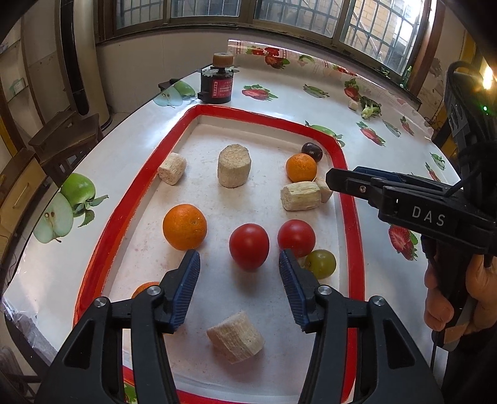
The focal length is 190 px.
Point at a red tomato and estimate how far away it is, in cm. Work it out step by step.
Pixel: (249, 240)
Edges: (237, 227), (262, 264)
Span in the image = √((262 − 237)² + (264 − 227)²) = 45 px
Physical span ≈ 3.3 cm
Depth = focal length × physical span ÷ span in the image = 190 × 3.3 ÷ 45 = 13.9 cm
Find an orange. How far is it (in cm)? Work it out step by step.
Pixel: (183, 225)
Edges: (184, 204), (184, 250)
Span in the image = 250 − 204 = 46 px
Physical span ≈ 3.5 cm
Depth = focal length × physical span ÷ span in the image = 190 × 3.5 ÷ 46 = 14.5 cm
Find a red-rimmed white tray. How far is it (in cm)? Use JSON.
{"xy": [111, 275], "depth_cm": 12.3}
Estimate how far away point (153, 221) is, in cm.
16.3
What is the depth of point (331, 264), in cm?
13.7
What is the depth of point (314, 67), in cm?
44.4
